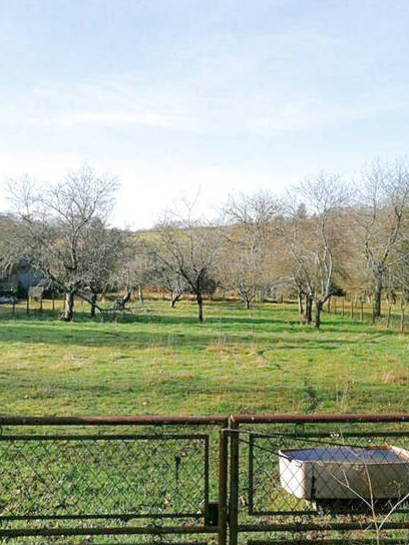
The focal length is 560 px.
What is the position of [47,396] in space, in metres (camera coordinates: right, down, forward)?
(-2.44, 1.93, 8.74)

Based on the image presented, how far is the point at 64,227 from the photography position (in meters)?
27.4

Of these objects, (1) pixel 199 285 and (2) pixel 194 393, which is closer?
(2) pixel 194 393

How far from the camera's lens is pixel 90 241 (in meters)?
27.1

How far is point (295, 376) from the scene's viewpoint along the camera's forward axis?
35.2ft

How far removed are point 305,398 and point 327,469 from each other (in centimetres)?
420

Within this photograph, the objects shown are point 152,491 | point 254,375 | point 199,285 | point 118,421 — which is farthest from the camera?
point 199,285

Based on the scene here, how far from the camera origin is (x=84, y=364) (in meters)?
11.7

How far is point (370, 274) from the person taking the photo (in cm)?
2907

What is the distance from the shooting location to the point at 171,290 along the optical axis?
96.6 ft

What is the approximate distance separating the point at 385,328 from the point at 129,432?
1651cm

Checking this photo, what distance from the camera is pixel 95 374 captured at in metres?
10.6

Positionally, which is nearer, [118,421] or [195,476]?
[118,421]

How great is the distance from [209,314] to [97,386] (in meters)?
16.9

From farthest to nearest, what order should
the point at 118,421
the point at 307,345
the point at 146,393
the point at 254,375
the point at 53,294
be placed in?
the point at 53,294 > the point at 307,345 > the point at 254,375 > the point at 146,393 > the point at 118,421

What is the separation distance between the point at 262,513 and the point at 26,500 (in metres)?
2.67

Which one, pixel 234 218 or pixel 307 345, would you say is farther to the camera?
pixel 234 218

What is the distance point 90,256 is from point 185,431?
20.4m

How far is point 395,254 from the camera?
2894cm

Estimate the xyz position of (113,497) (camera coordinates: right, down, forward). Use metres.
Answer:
(-0.79, 1.97, 4.89)

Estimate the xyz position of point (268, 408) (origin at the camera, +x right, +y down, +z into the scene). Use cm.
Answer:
(94, 202, 830)

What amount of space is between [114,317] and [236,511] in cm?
2158

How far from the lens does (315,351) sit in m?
14.3
